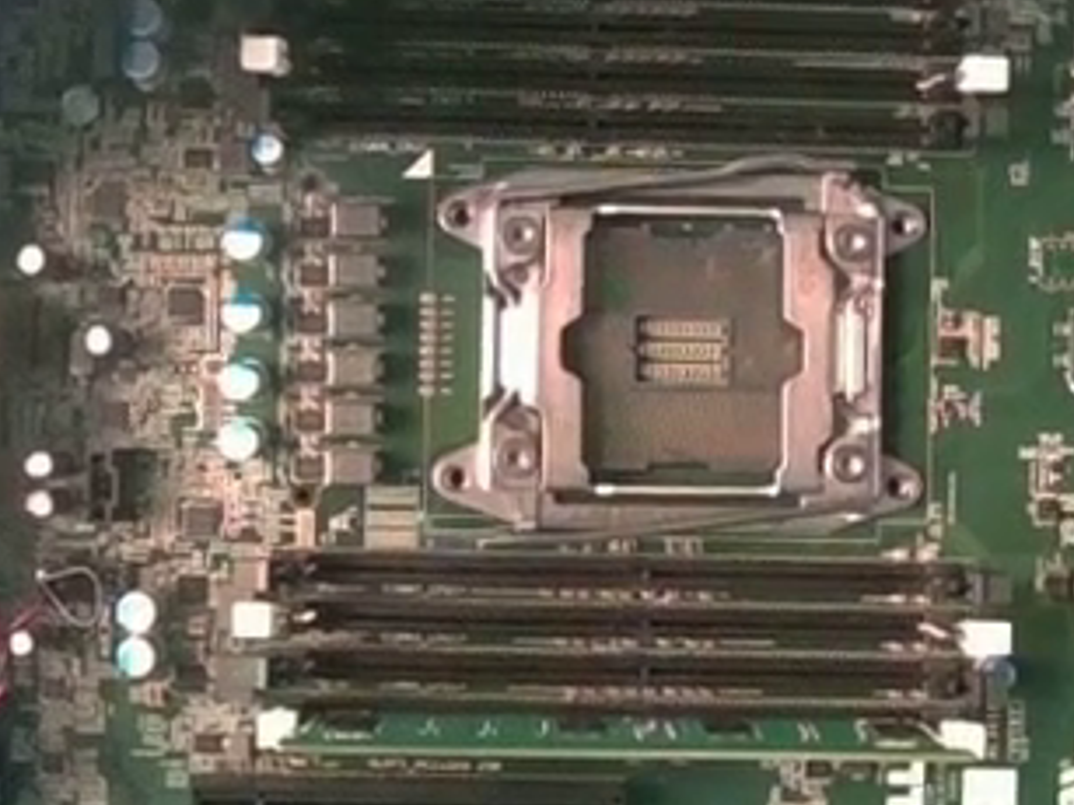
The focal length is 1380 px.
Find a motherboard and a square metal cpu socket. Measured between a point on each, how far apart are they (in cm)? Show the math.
Motherboard: pixel (596, 376), depth ≈ 29.2 cm
Square metal cpu socket: pixel (683, 323), depth ≈ 29.3 cm
Difference in the image plane ≈ 2.2 cm
Depth difference = 29.3 − 29.2 = 0.1 cm
Distance = √(difference in the image plane² + depth difference²) = √(2.2² + 0.1²) = 2.2 cm
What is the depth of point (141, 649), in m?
0.285
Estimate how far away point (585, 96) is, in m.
0.294
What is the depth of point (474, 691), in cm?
29.2
